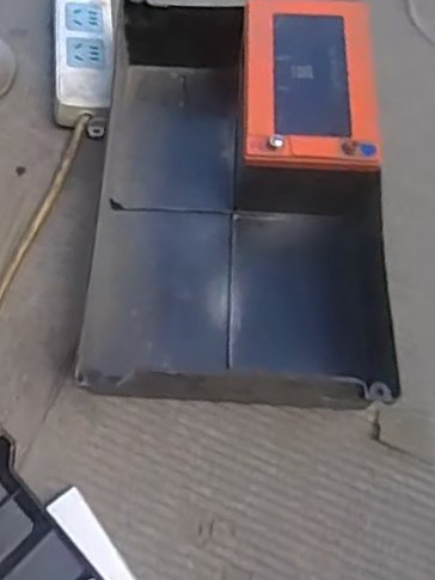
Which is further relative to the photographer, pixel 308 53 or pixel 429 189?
pixel 429 189

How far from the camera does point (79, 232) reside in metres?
0.578

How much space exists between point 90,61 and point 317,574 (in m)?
0.437

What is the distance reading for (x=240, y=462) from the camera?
52.0 cm

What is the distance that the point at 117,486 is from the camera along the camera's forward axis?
51.1cm

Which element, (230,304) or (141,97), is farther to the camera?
(141,97)

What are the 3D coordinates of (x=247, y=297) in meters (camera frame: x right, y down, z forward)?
(0.024, 0.004, 0.578)

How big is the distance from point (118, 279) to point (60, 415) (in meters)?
0.111

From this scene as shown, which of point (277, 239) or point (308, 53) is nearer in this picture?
point (308, 53)

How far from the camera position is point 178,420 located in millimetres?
526

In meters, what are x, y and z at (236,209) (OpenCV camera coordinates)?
(0.015, -0.068, 0.579)

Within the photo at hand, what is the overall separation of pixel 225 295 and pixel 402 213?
0.542 ft

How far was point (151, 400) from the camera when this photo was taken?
20.88 inches

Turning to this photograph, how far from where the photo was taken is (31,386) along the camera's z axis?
531 mm

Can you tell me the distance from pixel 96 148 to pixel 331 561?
0.367 meters

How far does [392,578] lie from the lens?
50.1 centimetres

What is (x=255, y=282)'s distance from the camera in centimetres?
57.8

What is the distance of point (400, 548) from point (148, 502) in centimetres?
17.3

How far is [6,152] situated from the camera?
0.597 m

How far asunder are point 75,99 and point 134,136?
0.062 m

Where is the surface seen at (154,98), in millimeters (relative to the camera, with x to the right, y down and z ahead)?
(-58, -176, 622)
